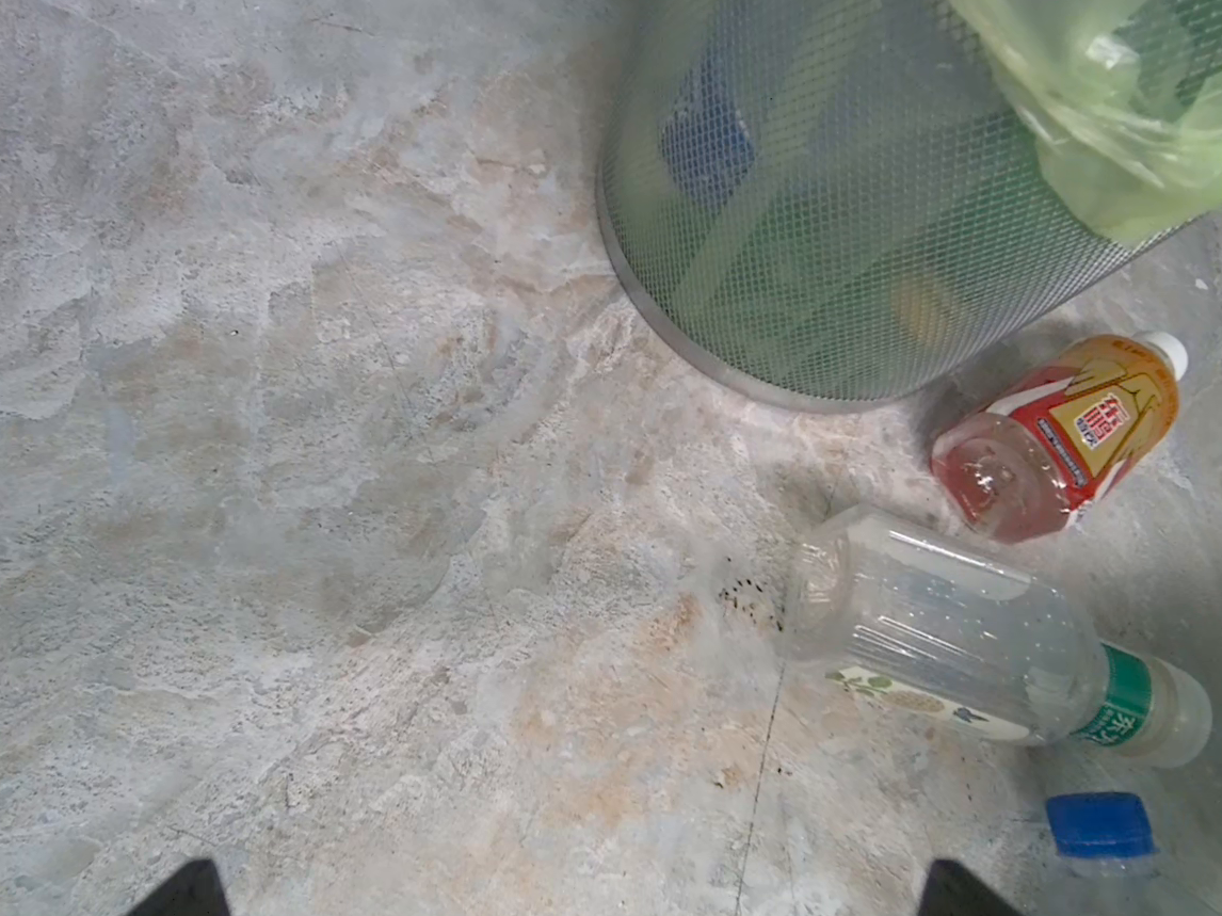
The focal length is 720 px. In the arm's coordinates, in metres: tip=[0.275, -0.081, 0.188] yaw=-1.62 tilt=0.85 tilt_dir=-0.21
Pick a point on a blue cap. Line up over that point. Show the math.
Blue cap: pixel (1095, 821)
Spot straight below the gripper: (472, 823)
Gap right in the picture ≈ 0.236 m
Gap up in the picture ≈ -0.001 m
Picture right, in the arm's axes = (cos(yaw), sin(yaw)) = (cos(-1.62), sin(-1.62)) = (-0.049, -0.999)
Picture up, in the arm's axes = (-sin(yaw), cos(yaw)) = (0.999, -0.049)
Move = gap right × picture right + gap up × picture up = 0.236 × (-0.049, -0.999) + (-0.001) × (0.999, -0.049) = (-0.013, -0.236) m
Goal = tip + move = (0.275, -0.081) + (-0.013, -0.236) = (0.262, -0.317) m
Distance to move = √((-0.013)² + (-0.236)²) = 0.236 m
Lined up before the move (within 0.02 m)? 0.236 ≥ 0.02, so no
